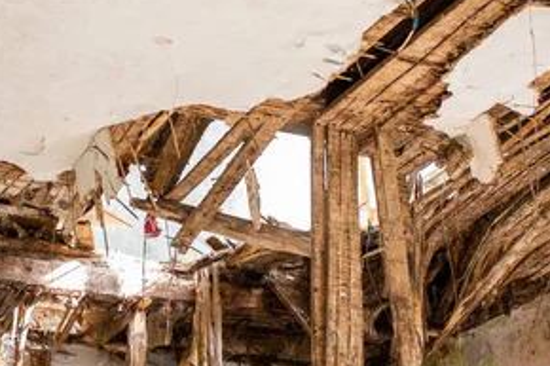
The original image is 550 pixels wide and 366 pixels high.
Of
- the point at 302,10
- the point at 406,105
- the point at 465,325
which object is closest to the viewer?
the point at 302,10

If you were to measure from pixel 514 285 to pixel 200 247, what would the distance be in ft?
6.13

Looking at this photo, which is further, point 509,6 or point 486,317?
point 486,317

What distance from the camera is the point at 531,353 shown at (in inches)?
213

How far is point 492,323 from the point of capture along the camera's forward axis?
579 centimetres

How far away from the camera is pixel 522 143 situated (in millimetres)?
3869

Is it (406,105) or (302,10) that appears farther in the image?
(406,105)

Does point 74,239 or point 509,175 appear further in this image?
point 74,239

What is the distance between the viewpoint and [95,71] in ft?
10.7

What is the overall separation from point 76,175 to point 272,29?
1.29 m

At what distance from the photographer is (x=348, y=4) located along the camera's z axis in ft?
9.66

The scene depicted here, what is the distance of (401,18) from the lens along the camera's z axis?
3058 millimetres

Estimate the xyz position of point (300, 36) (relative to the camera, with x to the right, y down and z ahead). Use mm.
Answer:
(83, -483, 3099)

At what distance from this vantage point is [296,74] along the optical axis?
10.8 ft

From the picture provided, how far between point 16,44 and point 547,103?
1988 millimetres

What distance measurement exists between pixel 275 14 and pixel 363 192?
2.76 m

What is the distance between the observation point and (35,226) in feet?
16.2

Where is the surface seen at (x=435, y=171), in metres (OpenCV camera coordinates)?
(0.80, -0.05, 4.68)

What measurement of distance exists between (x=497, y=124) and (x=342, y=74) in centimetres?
73

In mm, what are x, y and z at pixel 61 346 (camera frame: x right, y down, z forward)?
(-1429, 1091, 6021)

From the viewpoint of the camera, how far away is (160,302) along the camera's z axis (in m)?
5.28

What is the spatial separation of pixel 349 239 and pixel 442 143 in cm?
56

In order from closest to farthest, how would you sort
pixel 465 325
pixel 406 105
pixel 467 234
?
1. pixel 406 105
2. pixel 467 234
3. pixel 465 325
